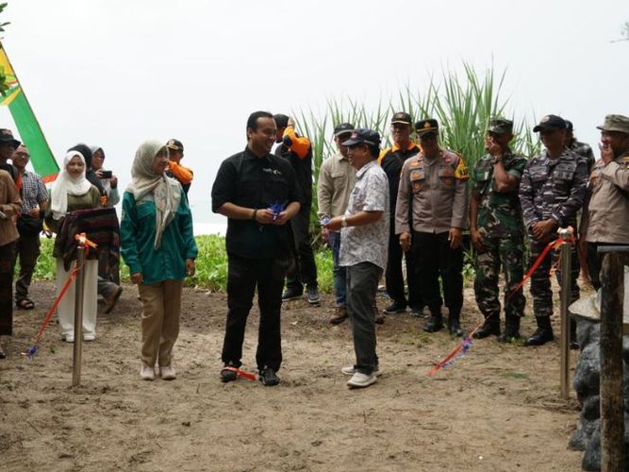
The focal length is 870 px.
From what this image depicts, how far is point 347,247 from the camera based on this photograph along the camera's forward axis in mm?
5895

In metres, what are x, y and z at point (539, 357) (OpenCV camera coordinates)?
(1.75, 0.94, 6.78)

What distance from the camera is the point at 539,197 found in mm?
6804

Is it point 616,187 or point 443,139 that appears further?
point 443,139

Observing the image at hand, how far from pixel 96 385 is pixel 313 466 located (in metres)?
2.28

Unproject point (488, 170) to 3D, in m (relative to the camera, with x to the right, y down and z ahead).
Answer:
(1.45, -0.55, 7.24)

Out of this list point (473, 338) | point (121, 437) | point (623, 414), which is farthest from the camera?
point (473, 338)

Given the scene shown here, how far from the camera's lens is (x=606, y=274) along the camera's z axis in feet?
12.8

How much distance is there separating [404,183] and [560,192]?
1.45 metres

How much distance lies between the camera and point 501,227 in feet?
23.4

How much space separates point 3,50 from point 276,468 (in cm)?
961

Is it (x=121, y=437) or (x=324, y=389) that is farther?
(x=324, y=389)

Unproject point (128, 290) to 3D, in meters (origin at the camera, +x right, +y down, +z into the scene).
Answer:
(-2.18, 0.63, 10.13)

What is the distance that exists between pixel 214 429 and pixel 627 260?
3649mm

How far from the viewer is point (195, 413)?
5.35 m

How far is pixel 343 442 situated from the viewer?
4690 millimetres

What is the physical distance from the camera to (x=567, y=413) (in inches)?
205

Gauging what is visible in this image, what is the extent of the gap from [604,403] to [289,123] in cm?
524

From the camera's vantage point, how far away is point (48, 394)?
5.79m

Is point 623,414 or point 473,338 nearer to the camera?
point 623,414

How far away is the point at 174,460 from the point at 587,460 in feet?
6.73

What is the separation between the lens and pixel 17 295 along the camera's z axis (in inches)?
355

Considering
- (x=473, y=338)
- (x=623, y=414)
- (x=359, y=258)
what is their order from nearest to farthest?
(x=623, y=414)
(x=359, y=258)
(x=473, y=338)
